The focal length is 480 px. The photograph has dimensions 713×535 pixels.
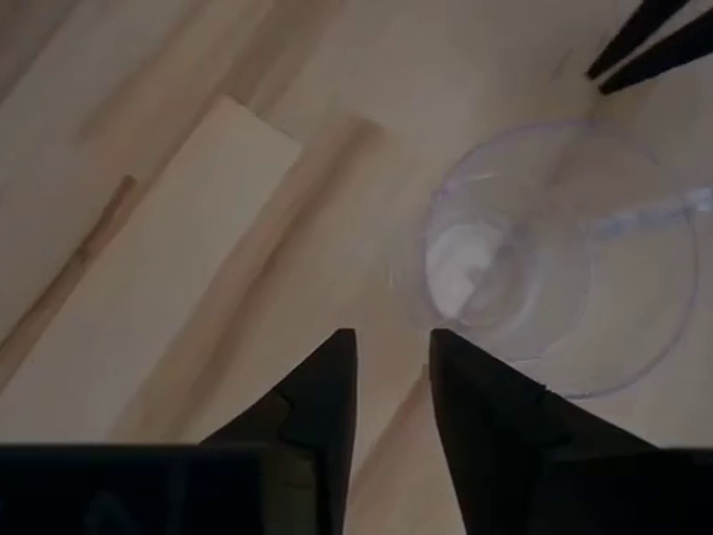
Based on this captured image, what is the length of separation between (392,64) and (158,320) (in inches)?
5.80

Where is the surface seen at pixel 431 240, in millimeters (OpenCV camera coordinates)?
(32, -12, 207)

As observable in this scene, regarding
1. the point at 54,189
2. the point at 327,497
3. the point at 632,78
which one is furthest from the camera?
the point at 54,189

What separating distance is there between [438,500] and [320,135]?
6.40 inches

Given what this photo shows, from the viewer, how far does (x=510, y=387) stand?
75 millimetres

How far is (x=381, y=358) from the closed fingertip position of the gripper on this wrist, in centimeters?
9.5

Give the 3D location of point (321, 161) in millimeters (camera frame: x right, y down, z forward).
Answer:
(-15, -45, 205)

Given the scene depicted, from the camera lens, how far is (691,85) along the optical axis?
0.722 feet

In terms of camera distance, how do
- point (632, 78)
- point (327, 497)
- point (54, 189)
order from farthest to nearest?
point (54, 189) → point (632, 78) → point (327, 497)

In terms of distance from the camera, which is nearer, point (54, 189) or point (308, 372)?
point (308, 372)

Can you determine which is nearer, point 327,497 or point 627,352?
point 327,497

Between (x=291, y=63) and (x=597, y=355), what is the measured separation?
0.18m

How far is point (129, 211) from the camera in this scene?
198 mm

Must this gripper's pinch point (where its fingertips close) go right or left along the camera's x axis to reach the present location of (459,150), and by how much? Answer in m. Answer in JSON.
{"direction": "right", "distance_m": 0.035}

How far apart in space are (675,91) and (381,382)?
0.616 ft

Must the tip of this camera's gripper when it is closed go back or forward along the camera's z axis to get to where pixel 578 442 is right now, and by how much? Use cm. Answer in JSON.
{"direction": "back", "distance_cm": 5.0}

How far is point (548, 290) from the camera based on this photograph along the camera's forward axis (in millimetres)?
210

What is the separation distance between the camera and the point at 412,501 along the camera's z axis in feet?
0.66

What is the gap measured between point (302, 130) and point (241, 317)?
8.3 centimetres

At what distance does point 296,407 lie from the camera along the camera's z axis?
68mm

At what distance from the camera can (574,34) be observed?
0.711ft

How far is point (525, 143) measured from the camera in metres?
0.21

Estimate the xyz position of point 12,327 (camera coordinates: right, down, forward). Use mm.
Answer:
(-139, 24, 192)

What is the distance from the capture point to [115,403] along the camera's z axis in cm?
19.3

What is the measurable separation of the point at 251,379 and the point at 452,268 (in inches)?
3.80

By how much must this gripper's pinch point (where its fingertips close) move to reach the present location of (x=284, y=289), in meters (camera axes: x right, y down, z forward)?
(-0.040, -0.011, 0.092)
